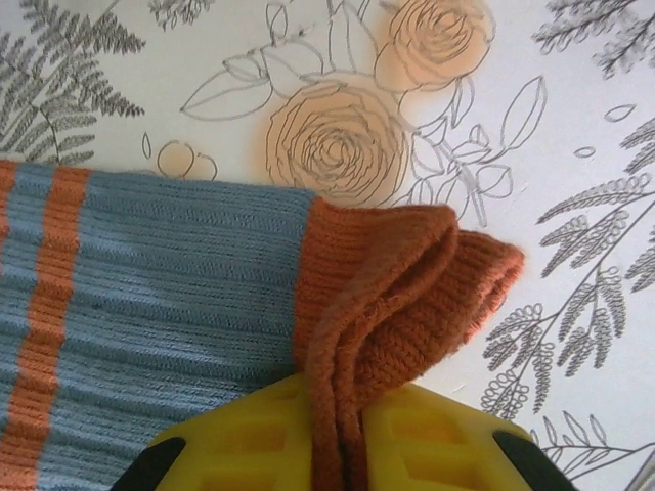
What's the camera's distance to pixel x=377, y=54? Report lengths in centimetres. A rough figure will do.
roughly 11 centimetres
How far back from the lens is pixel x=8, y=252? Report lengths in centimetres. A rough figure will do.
roughly 11 centimetres
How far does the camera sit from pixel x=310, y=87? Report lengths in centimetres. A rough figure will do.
roughly 11 centimetres
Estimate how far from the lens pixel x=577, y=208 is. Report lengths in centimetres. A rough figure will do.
roughly 10 centimetres
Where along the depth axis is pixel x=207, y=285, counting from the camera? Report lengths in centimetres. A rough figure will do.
roughly 10 centimetres
